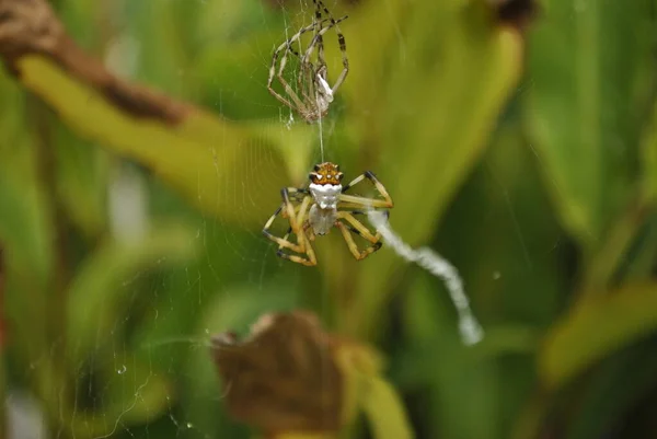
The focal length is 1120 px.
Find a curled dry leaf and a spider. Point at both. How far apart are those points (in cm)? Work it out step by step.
Curled dry leaf: at (281, 376), depth ≈ 22.1 cm
Spider: at (325, 214), depth ≈ 21.2 cm
Offset across the image ≈ 3.3 cm
Depth offset = 22.1 - 21.2 = 0.9 cm
Distance = √(offset across the image² + depth offset²) = √(3.3² + 0.9²) = 3.4 cm
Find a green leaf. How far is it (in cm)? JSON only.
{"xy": [172, 147], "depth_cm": 22.1}
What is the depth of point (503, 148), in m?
0.277
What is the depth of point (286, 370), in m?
0.221
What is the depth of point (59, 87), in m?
0.215
